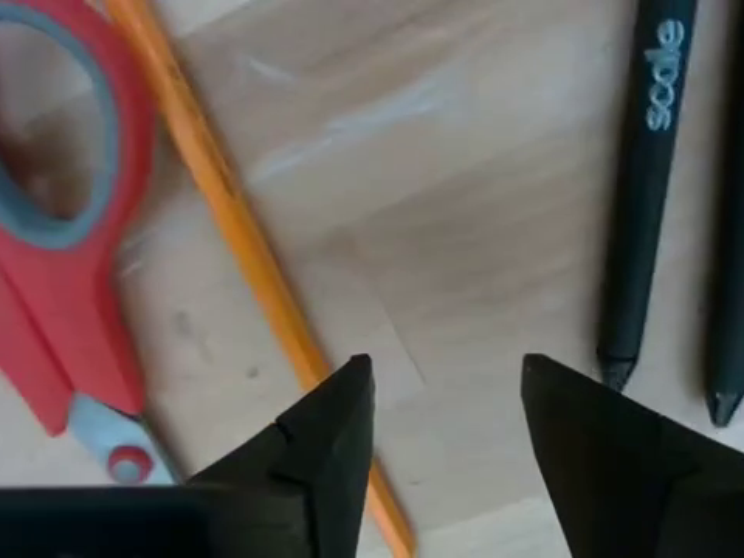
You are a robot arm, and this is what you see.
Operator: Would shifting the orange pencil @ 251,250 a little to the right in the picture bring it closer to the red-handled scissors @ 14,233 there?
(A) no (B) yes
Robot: A
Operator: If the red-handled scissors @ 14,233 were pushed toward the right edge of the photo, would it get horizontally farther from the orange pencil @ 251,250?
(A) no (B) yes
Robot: A
